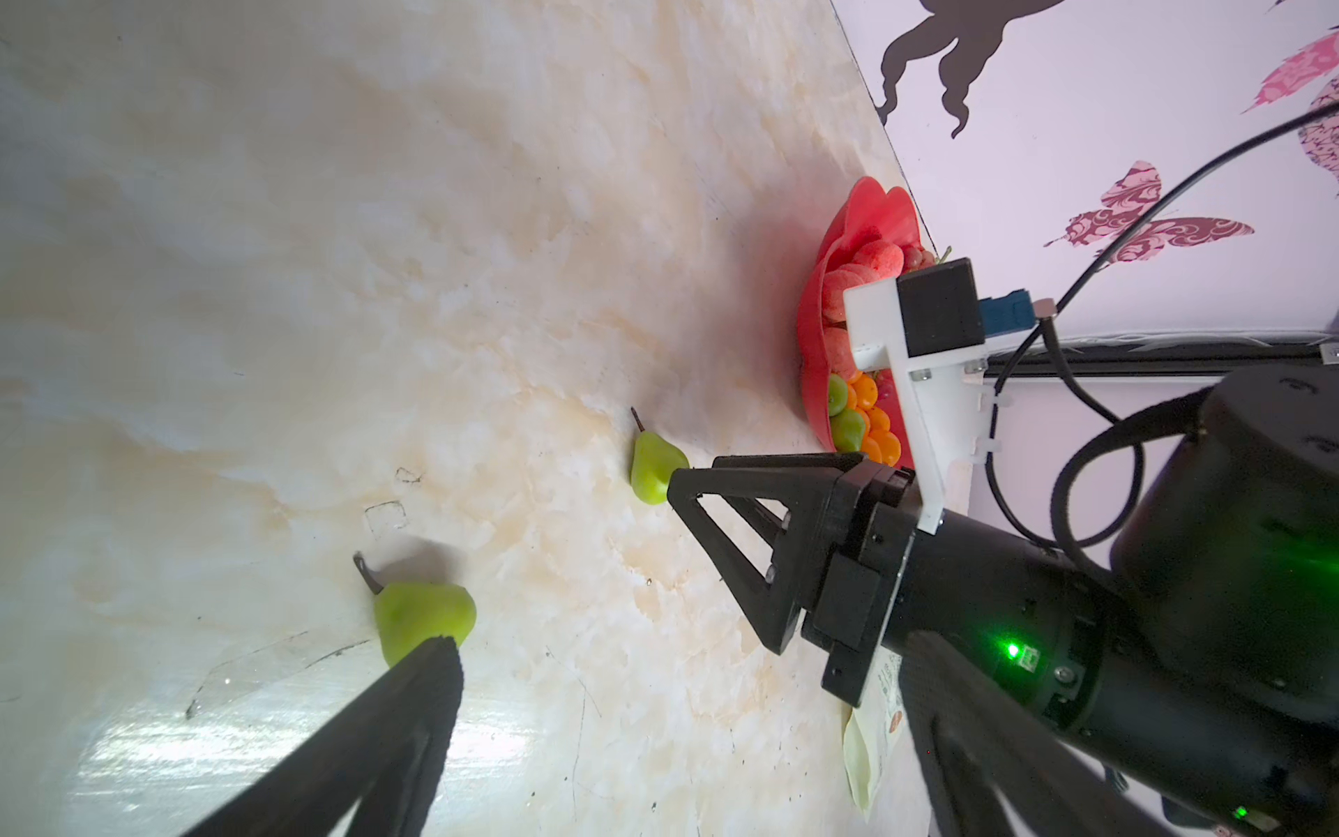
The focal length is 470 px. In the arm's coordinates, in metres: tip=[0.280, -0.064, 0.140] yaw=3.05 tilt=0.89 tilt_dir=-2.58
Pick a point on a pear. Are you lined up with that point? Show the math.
Pear: at (420, 612)
Spot straight below the gripper: (440, 542)
Offset right in the image ≈ -0.014 m
Offset up in the image ≈ -0.016 m
Image right, in the arm's axes = (cos(yaw), sin(yaw)) = (cos(3.05), sin(3.05)) = (-0.996, 0.091)
Image up, in the arm's axes = (-sin(yaw), cos(yaw)) = (-0.091, -0.996)
Move = offset right × image right + offset up × image up = -0.014 × (-0.996, 0.091) + (-0.016) × (-0.091, -0.996) = (0.015, 0.015) m
New position = tip + move = (0.280, -0.064) + (0.015, 0.015) = (0.295, -0.049) m
Length of the move = √(0.015² + 0.015²) = 0.021 m
Lined up (within 0.02 m)? 0.021 ≥ 0.02, so no
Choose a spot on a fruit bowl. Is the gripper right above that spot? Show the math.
Fruit bowl: at (876, 216)
Spot straight below the gripper: (440, 542)
Offset right in the image ≈ 0.341 m
Offset up in the image ≈ 0.207 m
Image right, in the arm's axes = (cos(yaw), sin(yaw)) = (cos(3.05), sin(3.05)) = (-0.996, 0.091)
Image up, in the arm's axes = (-sin(yaw), cos(yaw)) = (-0.091, -0.996)
Move = offset right × image right + offset up × image up = 0.341 × (-0.996, 0.091) + 0.207 × (-0.091, -0.996) = (-0.358, -0.175) m
New position = tip + move = (0.280, -0.064) + (-0.358, -0.175) = (-0.078, -0.239) m
Length of the move = √((-0.358)² + (-0.175)²) = 0.398 m
Lined up (within 0.02 m)? 0.398 ≥ 0.02, so no
